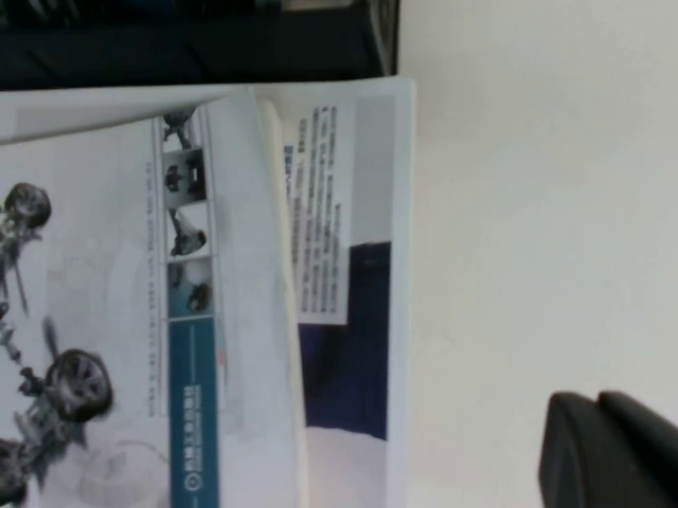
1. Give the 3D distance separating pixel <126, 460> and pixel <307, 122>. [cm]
16.9 cm
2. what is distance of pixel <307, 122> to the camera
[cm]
30.0 cm
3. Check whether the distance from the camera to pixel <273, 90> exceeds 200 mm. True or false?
True
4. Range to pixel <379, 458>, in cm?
25.2 cm
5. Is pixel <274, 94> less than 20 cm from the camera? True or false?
False
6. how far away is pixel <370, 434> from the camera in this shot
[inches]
10.0 in
